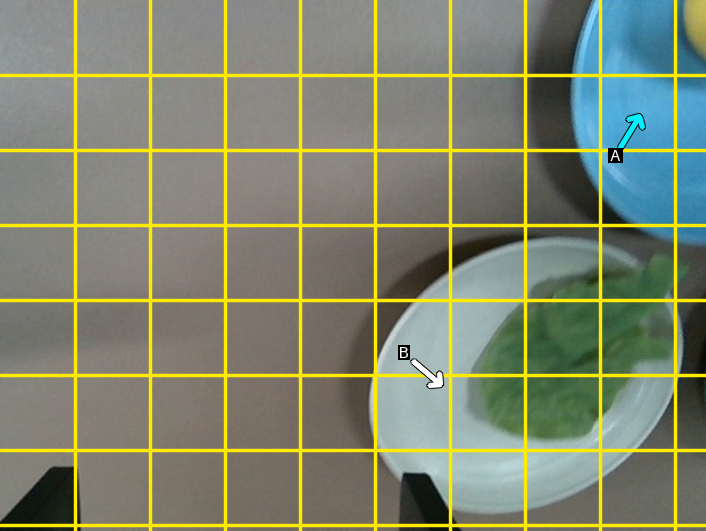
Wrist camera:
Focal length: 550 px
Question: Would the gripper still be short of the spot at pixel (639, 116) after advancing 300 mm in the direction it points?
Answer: nope

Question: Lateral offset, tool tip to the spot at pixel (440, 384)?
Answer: right by 119 mm

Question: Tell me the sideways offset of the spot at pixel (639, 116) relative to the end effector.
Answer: right by 211 mm

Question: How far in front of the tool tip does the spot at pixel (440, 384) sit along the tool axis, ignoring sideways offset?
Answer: 196 mm

